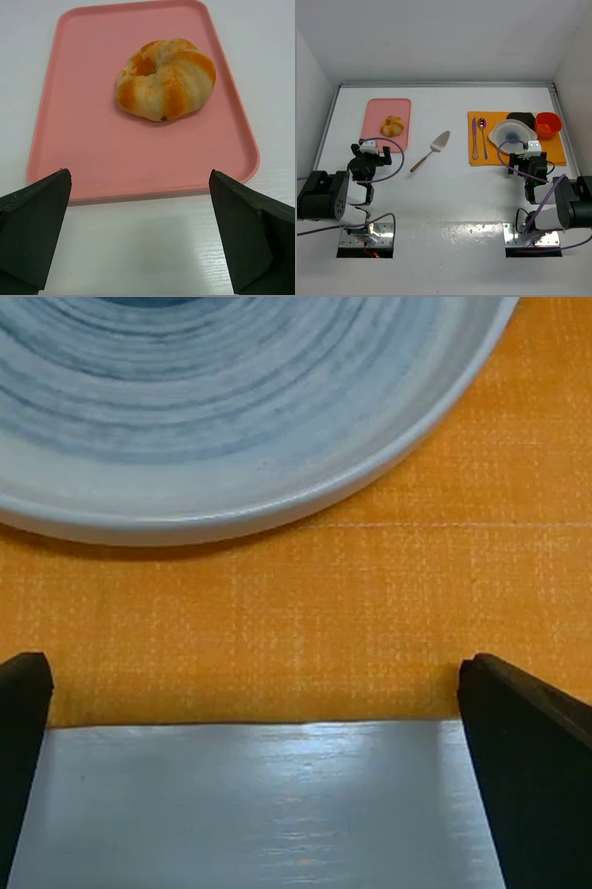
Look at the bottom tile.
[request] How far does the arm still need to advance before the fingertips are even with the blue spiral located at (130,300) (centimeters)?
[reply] Something like 7.9 centimeters.
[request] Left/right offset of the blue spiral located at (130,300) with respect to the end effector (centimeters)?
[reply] 3.0 centimeters to the left or so.
